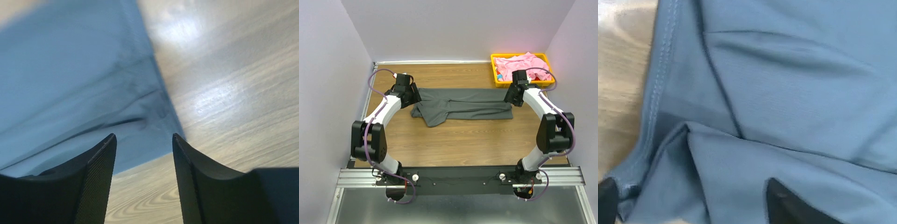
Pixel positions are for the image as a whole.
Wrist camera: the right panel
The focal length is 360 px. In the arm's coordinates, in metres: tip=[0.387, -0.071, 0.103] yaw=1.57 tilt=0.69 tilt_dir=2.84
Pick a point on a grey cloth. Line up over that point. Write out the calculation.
Grey cloth: pixel (824, 53)
Spot straight below the gripper: (665, 145)
Offset right in the picture: about 0.105 m
Offset up in the picture: about 0.054 m
Picture right, in the arm's axes = (cos(yaw), sin(yaw)) = (cos(1.57), sin(1.57)) = (0.001, 1.000)
Picture up, in the arm's axes = (-sin(yaw), cos(yaw)) = (-1.000, 0.001)
Move = offset right * picture right + offset up * picture up = 0.105 * (0.001, 1.000) + 0.054 * (-1.000, 0.001) = (-0.054, 0.105) m
Target = tip + move = (0.387, -0.071) + (-0.054, 0.105) = (0.333, 0.034) m
Length of the move = sqrt((-0.054)^2 + 0.105^2) = 0.118 m
Already lined up (within 0.02 m)? 0.118 >= 0.02, so no
